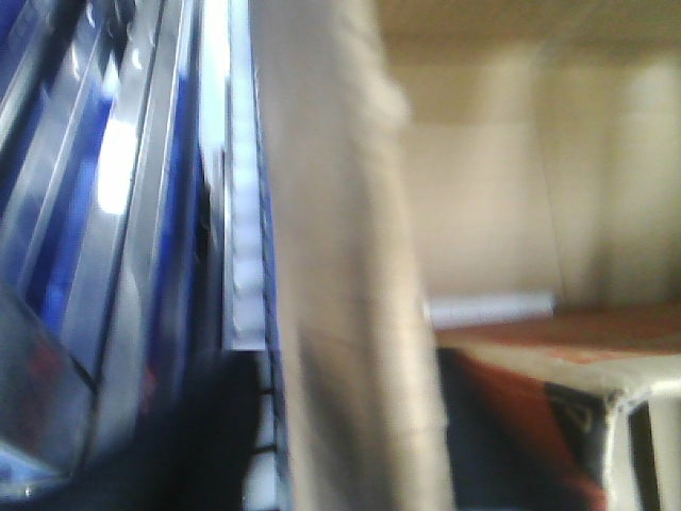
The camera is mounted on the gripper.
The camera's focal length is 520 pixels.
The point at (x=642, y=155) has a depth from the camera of 326 millimeters.
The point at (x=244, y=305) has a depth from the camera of 360 millimeters.
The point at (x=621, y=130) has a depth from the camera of 326 millimeters.
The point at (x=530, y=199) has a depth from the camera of 302 millimeters.
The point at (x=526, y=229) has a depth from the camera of 297 millimeters.
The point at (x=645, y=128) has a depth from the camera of 330 millimeters.
